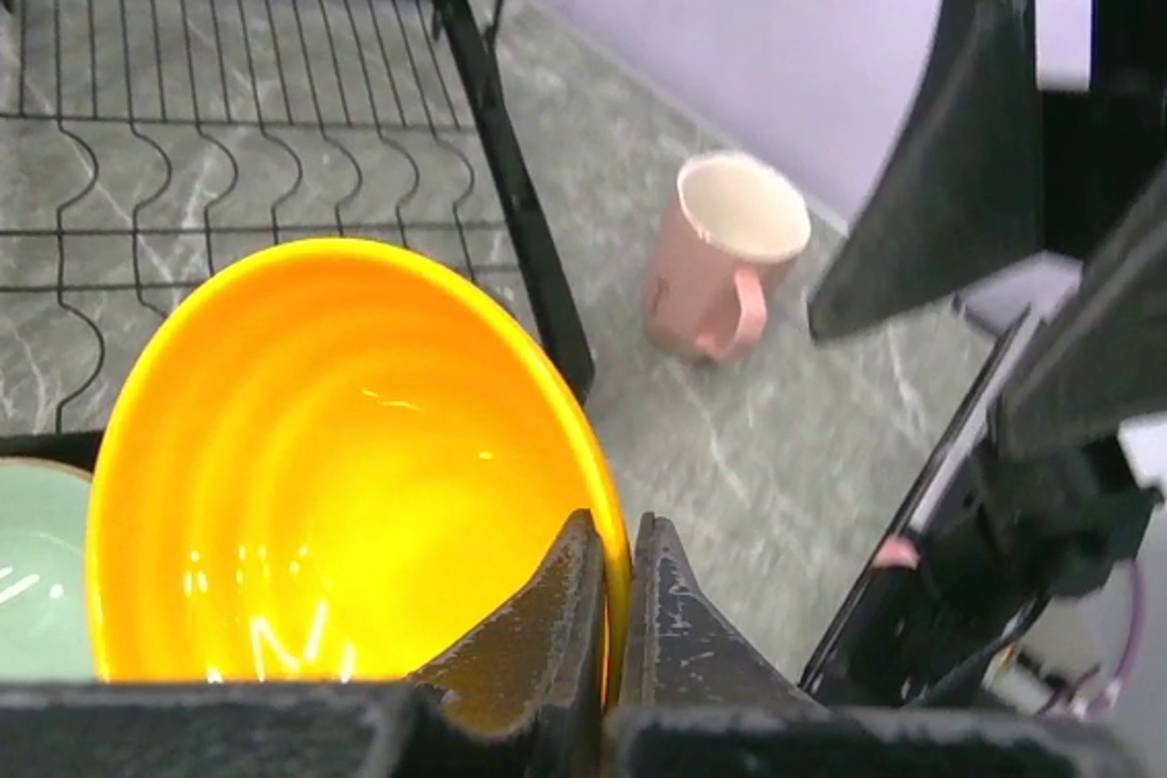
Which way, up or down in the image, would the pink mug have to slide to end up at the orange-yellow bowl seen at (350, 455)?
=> Down.
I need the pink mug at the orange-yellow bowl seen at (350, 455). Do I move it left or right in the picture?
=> Left.
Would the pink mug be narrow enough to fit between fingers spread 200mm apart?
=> Yes.
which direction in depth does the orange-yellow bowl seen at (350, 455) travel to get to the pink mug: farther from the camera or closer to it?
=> Farther.
